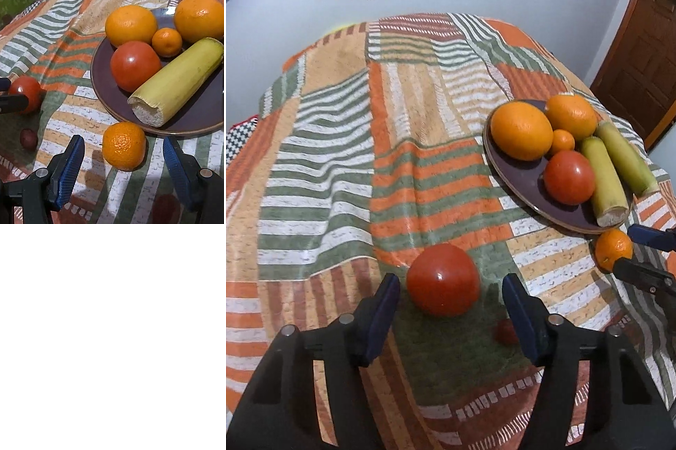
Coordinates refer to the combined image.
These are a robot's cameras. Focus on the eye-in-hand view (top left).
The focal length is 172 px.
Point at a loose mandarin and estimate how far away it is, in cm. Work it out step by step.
Position in the image: (124, 146)
Opposite edges: (101, 144), (146, 148)
Size in pixels = sqrt((146 - 101)**2 + (148 - 144)**2) = 45 px
Actual size ~ 3.3 cm
Distance = focal length * actual size / size in pixels = 172 * 3.3 / 45 = 12.6 cm
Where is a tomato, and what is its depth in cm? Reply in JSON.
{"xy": [135, 65], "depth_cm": 14.8}
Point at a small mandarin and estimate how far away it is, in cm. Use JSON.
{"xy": [167, 42], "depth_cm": 17.3}
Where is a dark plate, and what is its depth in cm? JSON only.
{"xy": [191, 125], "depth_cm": 13.2}
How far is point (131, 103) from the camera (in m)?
0.14
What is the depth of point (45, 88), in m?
0.22
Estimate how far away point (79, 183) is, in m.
0.13
